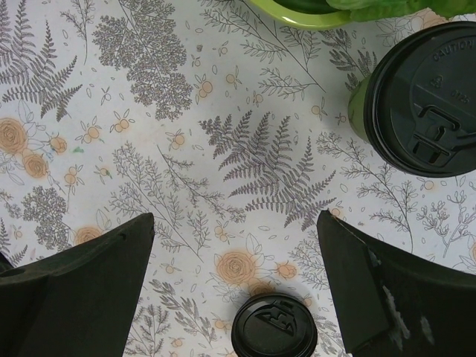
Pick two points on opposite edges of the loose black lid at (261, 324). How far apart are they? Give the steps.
Physical span ≈ 8.8 cm
Edges: (233, 324), (314, 324)
Span in pixels = 314 − 233 = 81 px
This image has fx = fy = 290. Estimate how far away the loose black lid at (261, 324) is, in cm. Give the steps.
Depth = focal length × physical span ÷ span in pixels = 290 × 8.8 ÷ 81 = 31.5 cm
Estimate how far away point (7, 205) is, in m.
0.340
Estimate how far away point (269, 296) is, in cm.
30.9
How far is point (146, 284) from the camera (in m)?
0.345
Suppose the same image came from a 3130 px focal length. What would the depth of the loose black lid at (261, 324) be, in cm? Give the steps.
Depth = focal length × physical span ÷ span in pixels = 3130 × 8.8 ÷ 81 = 340.0 cm
